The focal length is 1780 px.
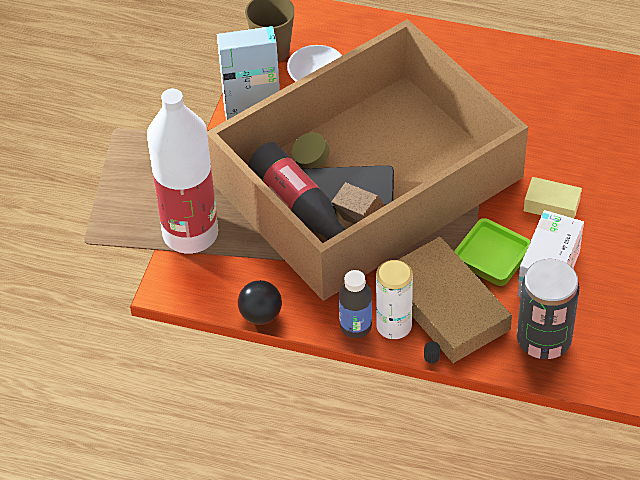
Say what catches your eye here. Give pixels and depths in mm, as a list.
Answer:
- jar [547,308]: 2529 mm
- ball [259,302]: 2636 mm

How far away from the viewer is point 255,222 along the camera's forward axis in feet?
9.121

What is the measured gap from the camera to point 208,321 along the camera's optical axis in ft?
8.828

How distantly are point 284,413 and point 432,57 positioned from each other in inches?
41.65

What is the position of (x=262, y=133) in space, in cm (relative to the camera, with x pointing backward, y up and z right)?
(-283.7, 17.0, -9.2)

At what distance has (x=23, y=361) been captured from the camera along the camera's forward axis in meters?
3.765

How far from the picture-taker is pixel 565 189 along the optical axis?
9.164ft

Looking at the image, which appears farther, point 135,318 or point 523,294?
point 135,318

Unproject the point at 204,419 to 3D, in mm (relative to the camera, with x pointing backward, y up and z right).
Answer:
(-3662, -369, -238)

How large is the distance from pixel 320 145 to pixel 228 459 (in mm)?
985

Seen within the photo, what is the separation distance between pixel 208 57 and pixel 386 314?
181.7cm

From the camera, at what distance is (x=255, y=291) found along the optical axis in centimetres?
264.1

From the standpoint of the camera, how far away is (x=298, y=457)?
360.0 centimetres

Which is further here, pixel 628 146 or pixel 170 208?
pixel 628 146

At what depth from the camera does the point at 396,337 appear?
265.2 centimetres

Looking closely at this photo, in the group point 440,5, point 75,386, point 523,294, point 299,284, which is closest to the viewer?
point 523,294

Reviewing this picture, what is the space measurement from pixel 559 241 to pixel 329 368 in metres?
1.147

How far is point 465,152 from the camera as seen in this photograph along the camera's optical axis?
9.442 feet
